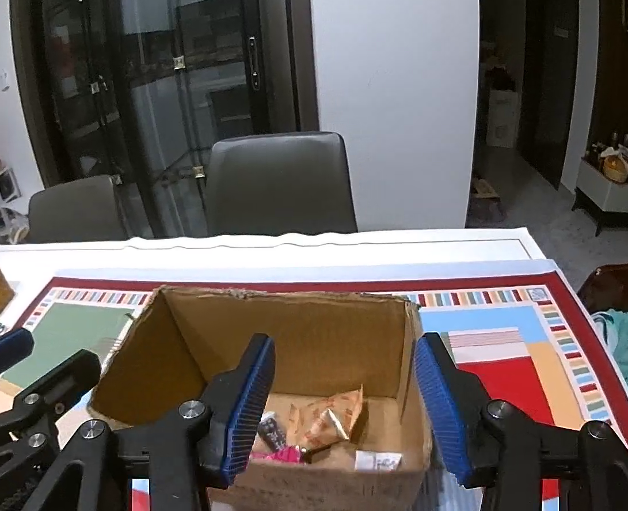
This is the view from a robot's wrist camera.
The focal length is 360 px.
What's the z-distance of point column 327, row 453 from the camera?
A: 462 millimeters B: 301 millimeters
B: 301 millimeters
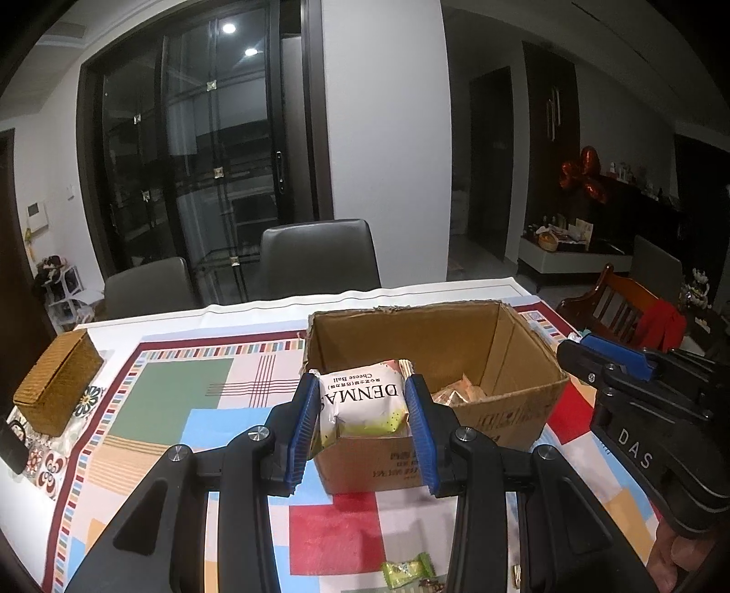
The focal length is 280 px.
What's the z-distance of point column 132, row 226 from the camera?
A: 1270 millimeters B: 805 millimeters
A: 1270 millimeters
